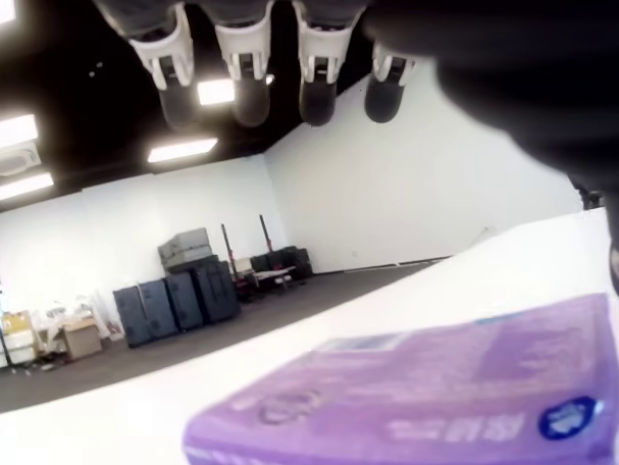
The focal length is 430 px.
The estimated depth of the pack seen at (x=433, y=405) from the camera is 7.9 centimetres.
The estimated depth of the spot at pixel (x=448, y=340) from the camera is 12.0 centimetres.
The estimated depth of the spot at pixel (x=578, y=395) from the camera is 6.0 centimetres.
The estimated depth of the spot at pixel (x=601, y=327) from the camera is 8.6 centimetres.
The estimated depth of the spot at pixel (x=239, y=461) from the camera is 9.3 centimetres.
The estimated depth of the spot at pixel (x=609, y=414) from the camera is 5.2 centimetres.
